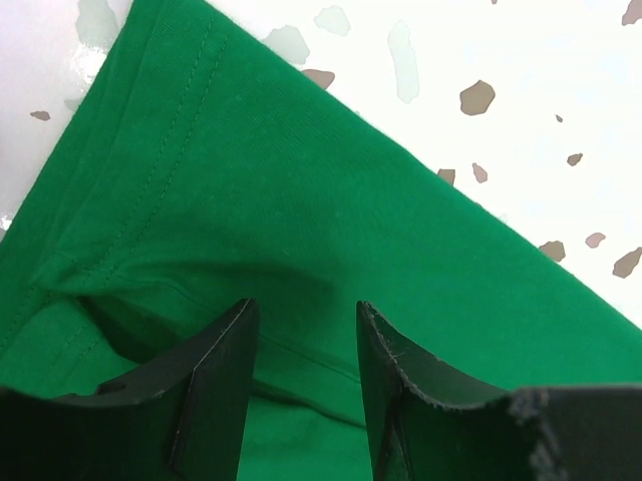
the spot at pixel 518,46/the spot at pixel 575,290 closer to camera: spot at pixel 518,46
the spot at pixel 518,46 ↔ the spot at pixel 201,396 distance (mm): 189
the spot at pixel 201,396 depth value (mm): 78
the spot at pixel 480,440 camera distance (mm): 41
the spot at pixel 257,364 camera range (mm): 166
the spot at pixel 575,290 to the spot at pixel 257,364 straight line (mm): 170
